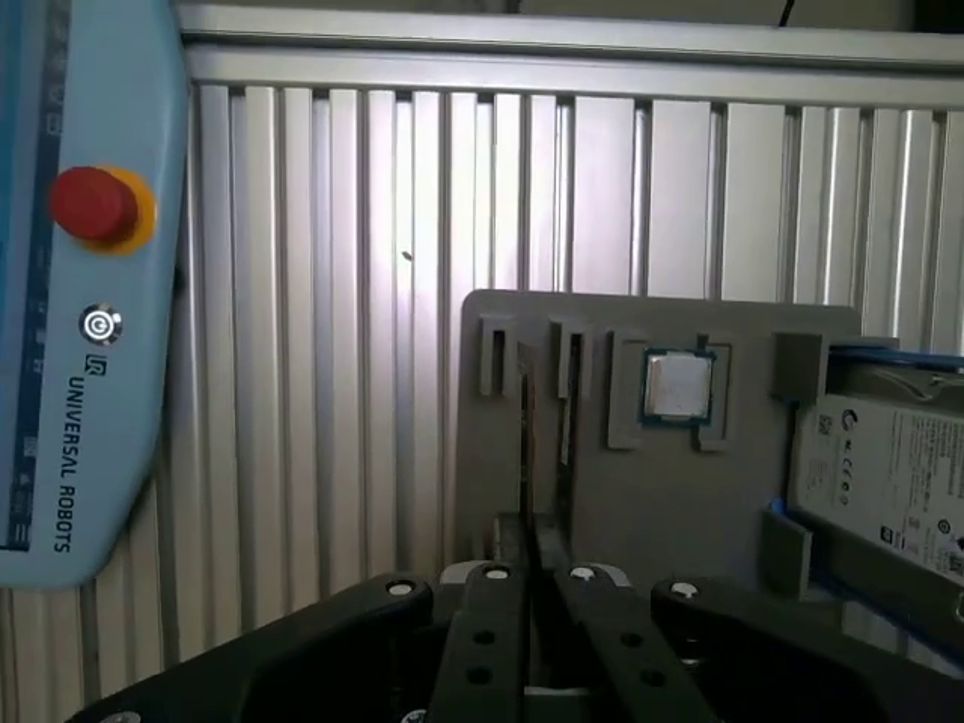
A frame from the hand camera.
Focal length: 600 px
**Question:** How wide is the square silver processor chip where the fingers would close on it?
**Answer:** ~32 millimetres

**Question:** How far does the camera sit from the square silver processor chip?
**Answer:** ~286 millimetres

